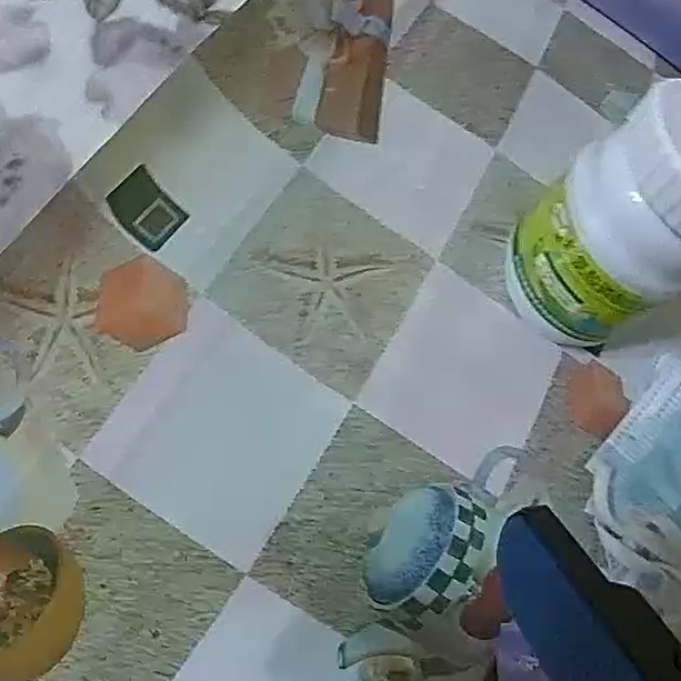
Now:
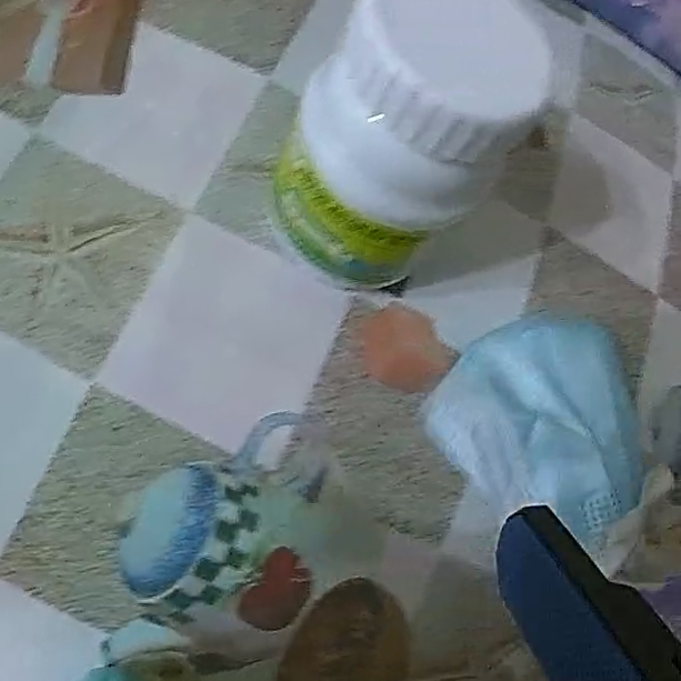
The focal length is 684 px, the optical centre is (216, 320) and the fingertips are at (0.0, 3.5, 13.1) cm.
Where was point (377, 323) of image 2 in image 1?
[580, 377]
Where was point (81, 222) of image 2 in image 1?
[344, 255]
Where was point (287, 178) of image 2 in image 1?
[543, 242]
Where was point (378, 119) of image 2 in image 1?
[641, 202]
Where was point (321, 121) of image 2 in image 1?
[591, 197]
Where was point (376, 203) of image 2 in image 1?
[627, 272]
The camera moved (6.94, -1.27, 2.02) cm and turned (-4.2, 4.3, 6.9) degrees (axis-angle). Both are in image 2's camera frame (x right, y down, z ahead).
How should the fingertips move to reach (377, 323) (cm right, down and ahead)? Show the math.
In image 1: (580, 377)
Lens distortion: too large to triangulate
Depth by eye ~ 22.9 cm
Right of the camera = (x - centre x) * depth / focal length = (377 - 216) * 22.9 / 684 = 5.4 cm
Down from the camera = (y - centre y) * depth / focal length = (323 - 320) * 22.9 / 684 = 0.1 cm
From the fingertips = (right, down, depth) - fingertips = (5.4, 0.1, 22.9) - (0.0, 3.5, 13.1) = (5.4, -3.4, 9.8) cm
Would closing now pinch that exact spot? no
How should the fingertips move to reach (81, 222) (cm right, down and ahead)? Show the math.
In image 1: (344, 255)
Lens distortion: small
Corrected for the turn = (344, 255) rotated by (4.2, -4.3, -6.9) degrees = (281, 193)
Parallax in x = 281 - 81 = 200 px
Pixels from centre = 281 - 216 = 65 px
Depth = (focal length * move right - pixels from centre * move ahead) / parallax = (684 * 6.94 - 65 * 2.02) / 200 = (4746.96 - 131.3) / 200 = 4615.66 / 200 = 23.1 cm
Right of the camera = (x - centre x) * depth / focal length = (81 - 216) * 23.1 / 684 = -4.6 cm
Down from the camera = (y - centre y) * depth / focal length = (222 - 320) * 23.1 / 684 = -3.3 cm
From the fingertips = (right, down, depth) - fingertips = (-4.6, -3.3, 23.1) - (0.0, 3.5, 13.1) = (-4.6, -6.8, 10.0) cm
Would closing now pinch that exact spot? no
